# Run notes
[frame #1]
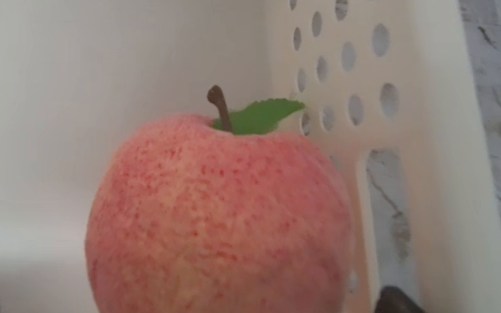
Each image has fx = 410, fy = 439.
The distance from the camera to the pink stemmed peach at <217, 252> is 9.4 centimetres.
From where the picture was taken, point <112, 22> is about 15.1 centimetres away.
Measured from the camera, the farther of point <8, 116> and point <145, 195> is point <8, 116>.
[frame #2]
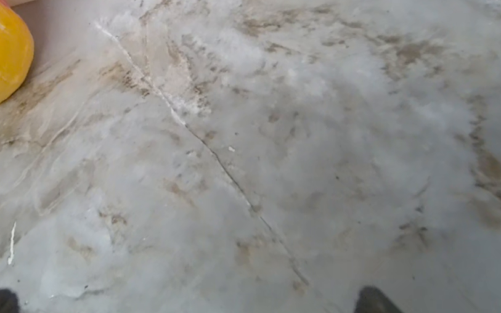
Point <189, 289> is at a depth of 17.8 centimetres.
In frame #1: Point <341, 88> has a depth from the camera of 12.9 centimetres.
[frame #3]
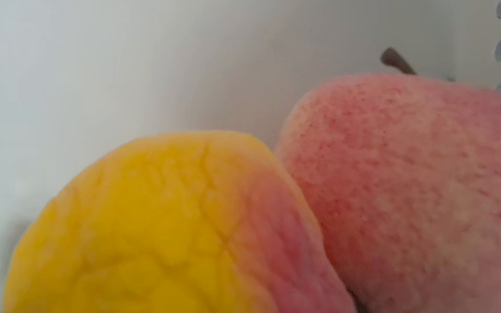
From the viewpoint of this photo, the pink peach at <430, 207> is 9.7 centimetres away.
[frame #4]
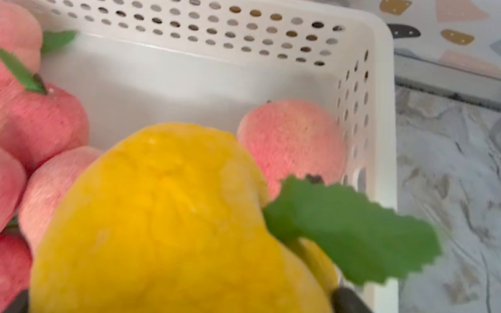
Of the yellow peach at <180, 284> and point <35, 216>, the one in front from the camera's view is the yellow peach at <180, 284>.
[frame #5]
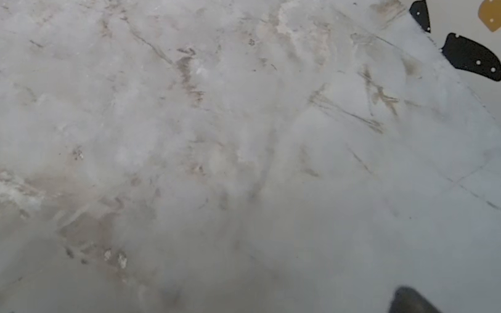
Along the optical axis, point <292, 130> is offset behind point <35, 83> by 3.0 centimetres.
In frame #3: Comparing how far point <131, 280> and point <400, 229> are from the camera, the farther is point <400, 229>.
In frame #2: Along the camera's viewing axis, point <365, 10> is 18.7 centimetres out.
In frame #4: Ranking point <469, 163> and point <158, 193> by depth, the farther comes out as point <469, 163>.
